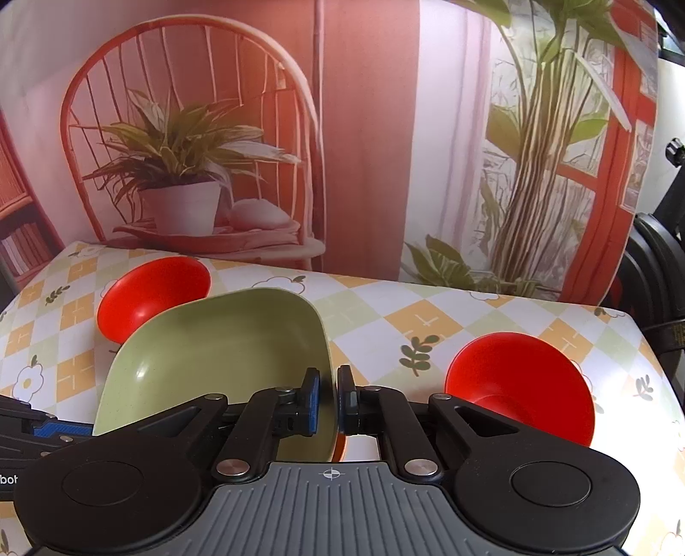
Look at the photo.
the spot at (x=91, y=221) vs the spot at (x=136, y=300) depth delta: 16.8 centimetres.
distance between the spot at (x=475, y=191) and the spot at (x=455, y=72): 16.3 centimetres.
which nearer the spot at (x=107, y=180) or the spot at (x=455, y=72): The spot at (x=455, y=72).
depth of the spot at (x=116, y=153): 36.9 centimetres.
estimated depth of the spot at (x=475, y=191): 38.2 centimetres.
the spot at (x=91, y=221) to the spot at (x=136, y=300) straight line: 32.5 centimetres.
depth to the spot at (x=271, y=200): 43.7 centimetres.
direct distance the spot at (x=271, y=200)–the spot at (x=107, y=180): 28.4 centimetres.
